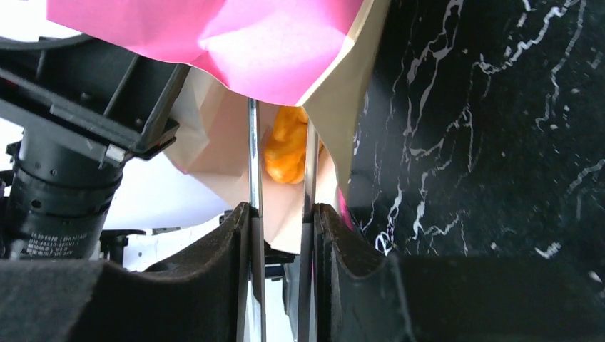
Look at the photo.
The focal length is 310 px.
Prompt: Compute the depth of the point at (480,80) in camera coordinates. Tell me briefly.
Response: Around 18.0 cm.

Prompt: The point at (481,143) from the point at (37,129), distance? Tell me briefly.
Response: 24.7 cm

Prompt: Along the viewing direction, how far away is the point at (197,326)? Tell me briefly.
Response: It's 6.4 cm away.

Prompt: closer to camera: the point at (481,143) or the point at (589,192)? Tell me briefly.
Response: The point at (589,192), I think.

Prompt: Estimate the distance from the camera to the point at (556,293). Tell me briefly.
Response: The camera is 3.2 cm from the point at (556,293).

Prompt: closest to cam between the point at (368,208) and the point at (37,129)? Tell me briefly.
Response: The point at (37,129) is closest.

